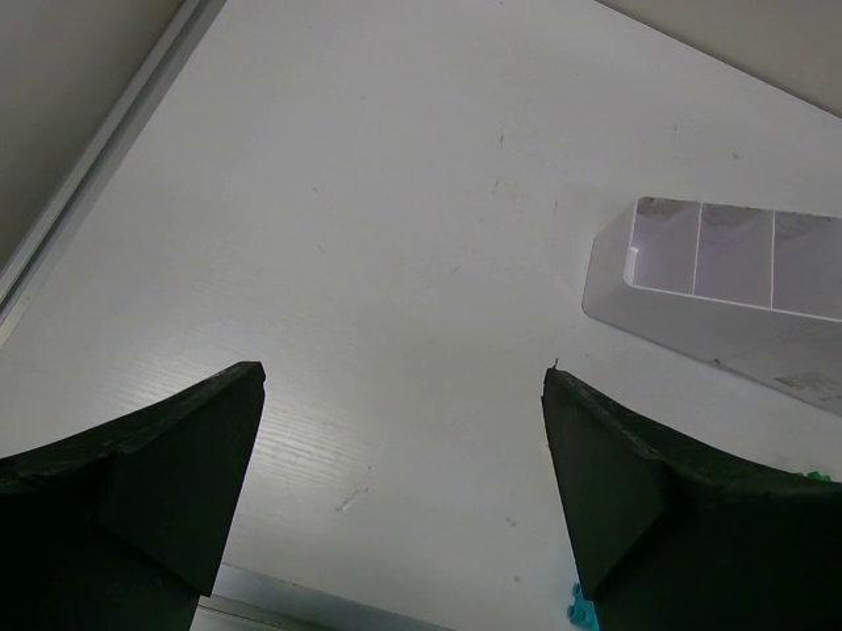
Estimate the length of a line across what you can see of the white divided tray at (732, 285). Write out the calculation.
Actual size ≈ 14.3 cm
Edge pixels: (711, 361), (731, 206)
Size in pixels = √((731 − 711)² + (361 − 206)²) = 156 px
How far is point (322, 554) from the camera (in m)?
0.362
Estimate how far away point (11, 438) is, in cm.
33.9
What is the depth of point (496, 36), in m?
0.563
